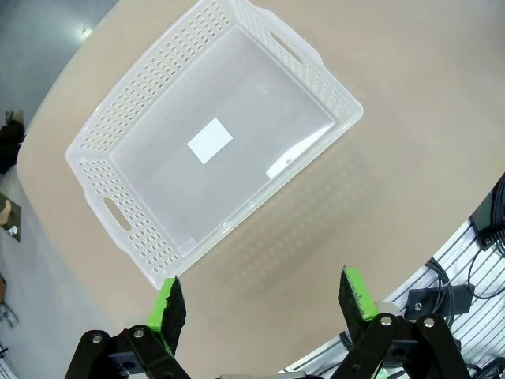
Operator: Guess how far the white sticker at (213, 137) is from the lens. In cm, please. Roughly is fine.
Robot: ~35 cm.
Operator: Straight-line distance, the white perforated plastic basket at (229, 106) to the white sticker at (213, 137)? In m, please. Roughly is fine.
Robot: ~0.04 m.
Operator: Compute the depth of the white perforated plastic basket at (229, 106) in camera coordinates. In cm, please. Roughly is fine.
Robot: ~34 cm.
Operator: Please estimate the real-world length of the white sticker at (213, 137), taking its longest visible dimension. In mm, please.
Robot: ~49 mm.
